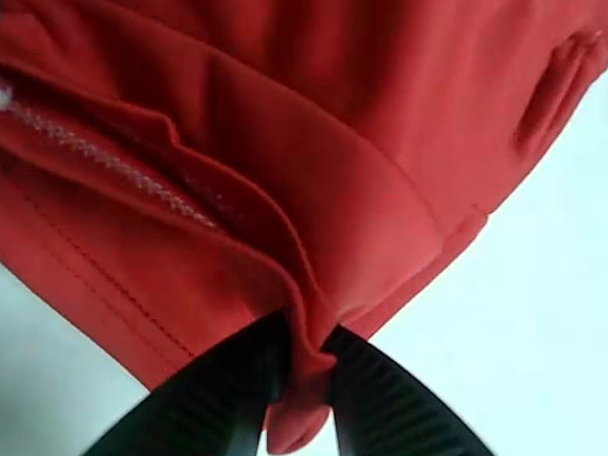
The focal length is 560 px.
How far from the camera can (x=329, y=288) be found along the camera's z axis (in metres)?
0.132

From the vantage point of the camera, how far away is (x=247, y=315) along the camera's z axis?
0.498 feet

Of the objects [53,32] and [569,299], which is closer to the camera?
[53,32]

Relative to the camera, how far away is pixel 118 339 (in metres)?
0.151

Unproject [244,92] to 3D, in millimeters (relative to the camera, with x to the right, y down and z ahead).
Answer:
(-14, -33, 136)

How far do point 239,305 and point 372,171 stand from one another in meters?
0.052

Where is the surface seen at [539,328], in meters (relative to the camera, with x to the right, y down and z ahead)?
(0.075, 0.032, 0.175)

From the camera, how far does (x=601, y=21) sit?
15.9 cm

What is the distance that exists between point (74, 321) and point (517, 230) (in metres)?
0.130

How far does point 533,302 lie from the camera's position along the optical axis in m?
0.173

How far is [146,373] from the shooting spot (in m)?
0.154

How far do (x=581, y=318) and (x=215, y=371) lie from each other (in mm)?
125

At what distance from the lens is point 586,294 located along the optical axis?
17.5cm

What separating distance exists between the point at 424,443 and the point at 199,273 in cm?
8.0

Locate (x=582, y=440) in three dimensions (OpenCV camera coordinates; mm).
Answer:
(94, 72, 182)

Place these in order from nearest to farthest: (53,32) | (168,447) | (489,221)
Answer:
(168,447) < (53,32) < (489,221)

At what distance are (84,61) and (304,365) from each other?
0.298 ft

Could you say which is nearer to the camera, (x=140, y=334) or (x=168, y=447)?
(x=168, y=447)

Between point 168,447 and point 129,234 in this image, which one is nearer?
point 168,447

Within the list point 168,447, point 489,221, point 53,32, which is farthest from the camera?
point 489,221

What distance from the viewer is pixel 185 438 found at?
91 mm

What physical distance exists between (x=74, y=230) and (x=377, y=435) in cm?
9.6

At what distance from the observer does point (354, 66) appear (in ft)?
0.464
